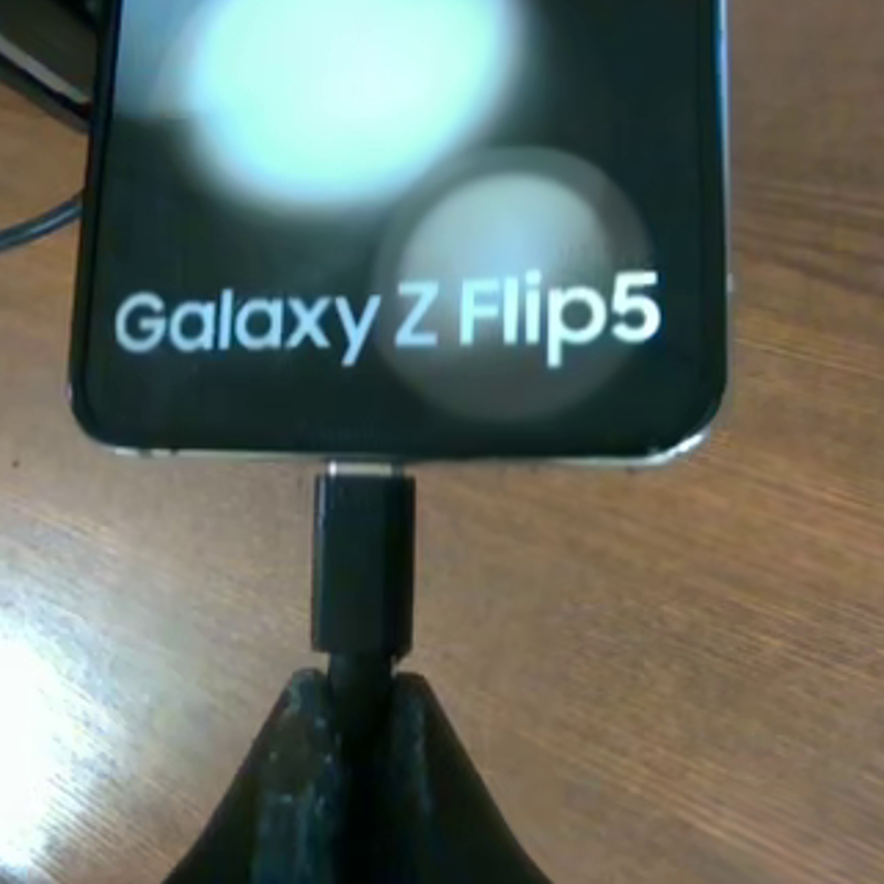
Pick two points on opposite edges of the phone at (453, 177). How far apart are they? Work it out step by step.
Physical size ≈ 6.9 cm
Opposite edges: (89, 177), (725, 177)
Apparent size = 725 - 89 = 636 px
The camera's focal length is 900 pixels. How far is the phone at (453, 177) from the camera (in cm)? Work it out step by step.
Depth = focal length * physical size / apparent size = 900 * 6.9 / 636 = 9.8 cm
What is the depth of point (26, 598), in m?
0.371
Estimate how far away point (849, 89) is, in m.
0.312
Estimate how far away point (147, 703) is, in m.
0.336
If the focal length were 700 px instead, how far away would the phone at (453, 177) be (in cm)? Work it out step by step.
Depth = focal length * physical size / apparent size = 700 * 6.9 / 636 = 7.6 cm
